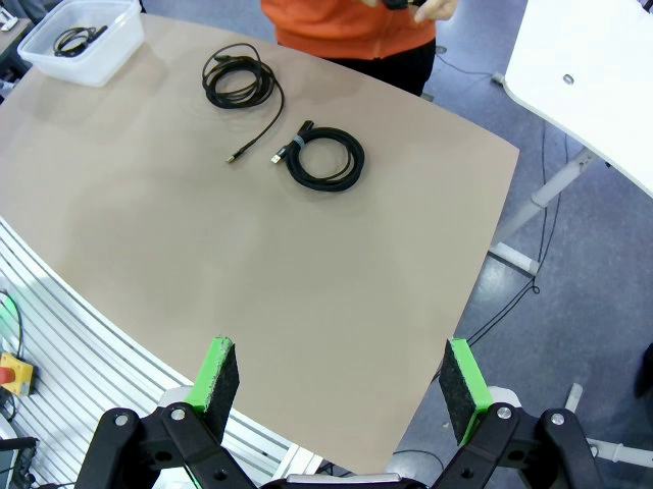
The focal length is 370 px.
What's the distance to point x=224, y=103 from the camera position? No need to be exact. 0.61 meters
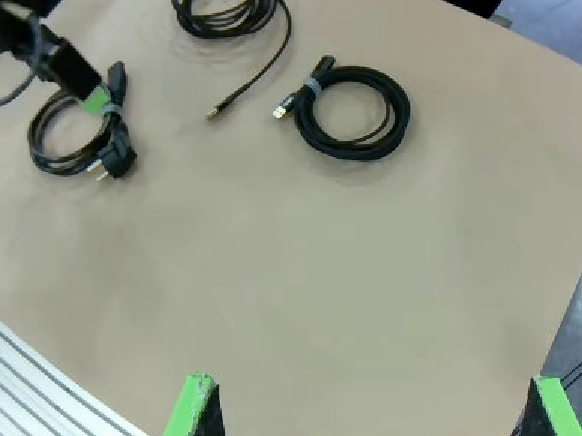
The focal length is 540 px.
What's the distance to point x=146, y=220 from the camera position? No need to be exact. 0.57 meters
